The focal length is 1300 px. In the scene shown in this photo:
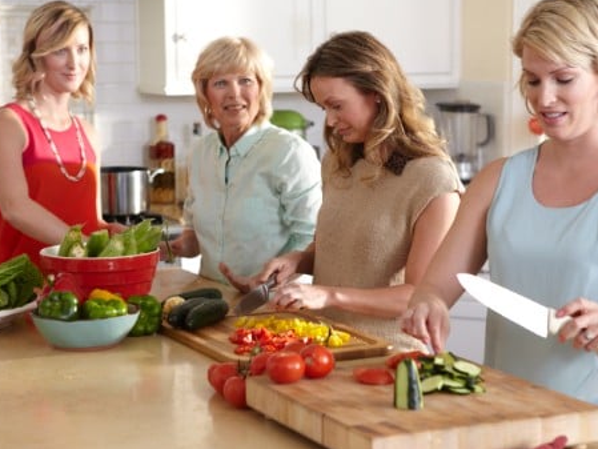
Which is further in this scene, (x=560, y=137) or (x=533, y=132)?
(x=533, y=132)

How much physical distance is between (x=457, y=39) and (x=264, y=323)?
3.20 m

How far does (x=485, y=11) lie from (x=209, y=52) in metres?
2.23

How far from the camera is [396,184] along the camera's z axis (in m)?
3.03

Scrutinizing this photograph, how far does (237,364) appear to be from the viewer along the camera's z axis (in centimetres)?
245

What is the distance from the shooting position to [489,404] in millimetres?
2120

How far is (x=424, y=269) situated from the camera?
2934 mm

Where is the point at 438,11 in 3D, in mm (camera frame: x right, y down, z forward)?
(614, -936, 5741)

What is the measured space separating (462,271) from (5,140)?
166cm

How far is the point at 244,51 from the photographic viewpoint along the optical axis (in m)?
3.62

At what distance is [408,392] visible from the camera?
6.84 ft

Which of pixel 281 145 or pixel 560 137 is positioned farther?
pixel 281 145

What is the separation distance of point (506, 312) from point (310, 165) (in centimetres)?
152

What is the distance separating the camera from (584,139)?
251cm

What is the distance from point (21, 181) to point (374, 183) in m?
1.20

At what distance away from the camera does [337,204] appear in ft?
10.4

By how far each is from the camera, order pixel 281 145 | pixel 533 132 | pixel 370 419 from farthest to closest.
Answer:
pixel 533 132
pixel 281 145
pixel 370 419

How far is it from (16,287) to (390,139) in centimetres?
95

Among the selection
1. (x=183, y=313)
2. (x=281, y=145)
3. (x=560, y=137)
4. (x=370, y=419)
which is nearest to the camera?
(x=370, y=419)

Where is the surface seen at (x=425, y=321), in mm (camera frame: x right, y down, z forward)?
(243, 187, 2510)

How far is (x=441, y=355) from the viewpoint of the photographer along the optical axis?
7.39 feet

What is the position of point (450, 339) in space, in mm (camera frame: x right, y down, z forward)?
(593, 448, 5111)
